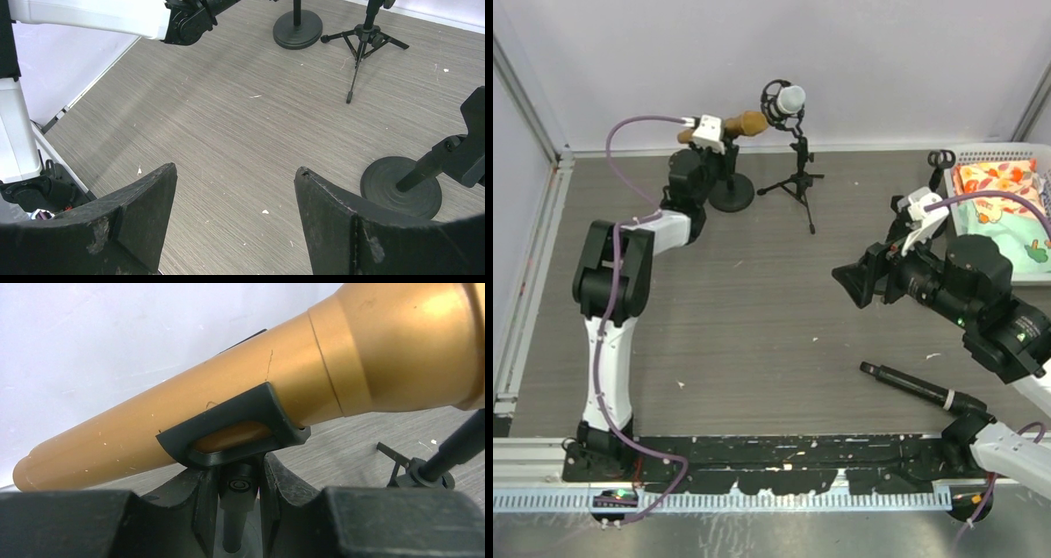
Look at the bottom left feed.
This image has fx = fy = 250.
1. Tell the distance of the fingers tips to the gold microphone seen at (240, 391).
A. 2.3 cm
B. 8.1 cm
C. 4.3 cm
B
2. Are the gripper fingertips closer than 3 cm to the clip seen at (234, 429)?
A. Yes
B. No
B
